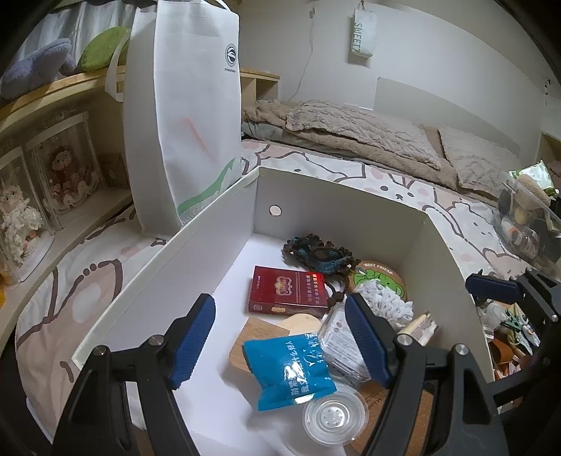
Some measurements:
| the red pack located at (291, 291) depth from viewpoint (inches) | 9.5 |
| the spot at pixel (398, 242) depth from viewpoint (inches) | 11.6 |
| distance from camera to the blue packet located at (288, 368) (inches) | 5.8 |
| additional distance the spot at pixel (414, 244) beyond the spot at pixel (271, 362) (inches) | 5.1 |
| range to the white open box located at (196, 225) (inches) | 7.0 |
| Euclidean the blue packet located at (288, 368)–the tall white tote bag located at (182, 116) (inches) | 12.4 |
| the spot at pixel (125, 208)/the tall white tote bag located at (182, 116) farther from lens | spot at pixel (125, 208) |
